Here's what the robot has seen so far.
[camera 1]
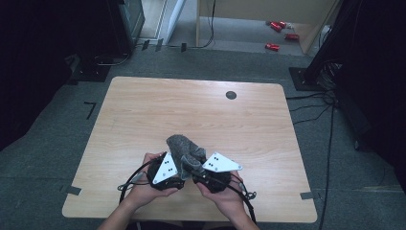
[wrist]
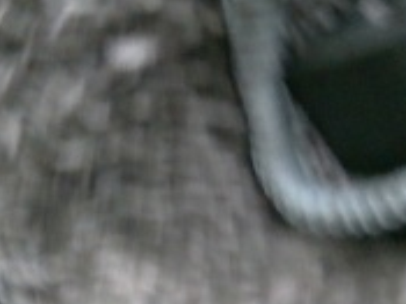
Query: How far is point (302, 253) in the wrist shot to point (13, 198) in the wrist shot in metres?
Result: 0.041
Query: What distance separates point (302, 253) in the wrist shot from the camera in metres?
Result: 0.068
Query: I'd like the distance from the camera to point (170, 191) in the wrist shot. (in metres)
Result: 0.072
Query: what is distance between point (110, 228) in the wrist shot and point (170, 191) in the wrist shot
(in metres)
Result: 0.010
